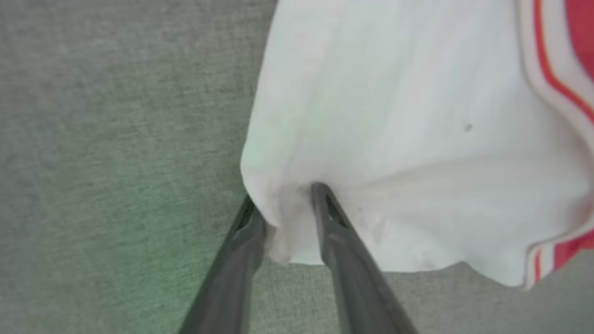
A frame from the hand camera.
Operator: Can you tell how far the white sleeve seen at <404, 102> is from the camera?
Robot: About 77 millimetres
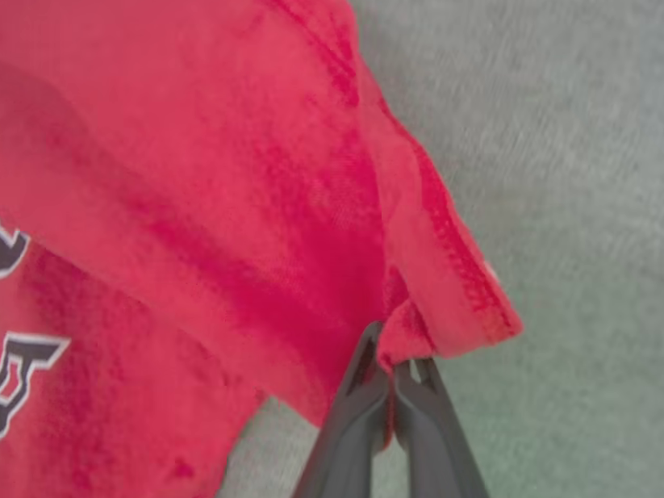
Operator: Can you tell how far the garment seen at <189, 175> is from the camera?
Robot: About 135 millimetres
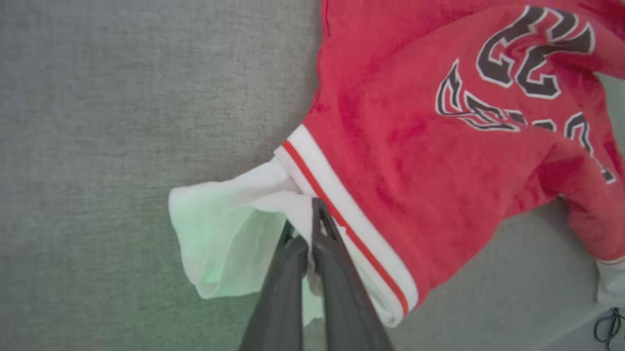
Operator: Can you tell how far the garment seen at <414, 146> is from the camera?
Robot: About 125 millimetres
